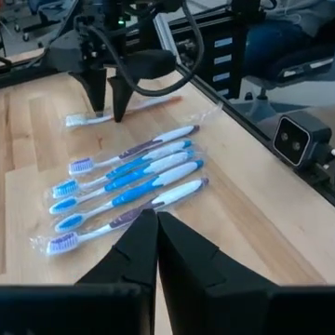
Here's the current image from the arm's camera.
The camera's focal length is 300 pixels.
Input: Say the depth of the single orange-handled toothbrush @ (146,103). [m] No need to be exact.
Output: Approximately 0.51 m
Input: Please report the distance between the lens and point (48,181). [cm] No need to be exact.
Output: Approximately 37 cm
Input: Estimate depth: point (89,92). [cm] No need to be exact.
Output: Approximately 39 cm
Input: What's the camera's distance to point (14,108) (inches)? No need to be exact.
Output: Approximately 20 in
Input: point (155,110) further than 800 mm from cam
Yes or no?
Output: No
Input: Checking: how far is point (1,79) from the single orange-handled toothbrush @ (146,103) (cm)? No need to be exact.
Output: Approximately 30 cm
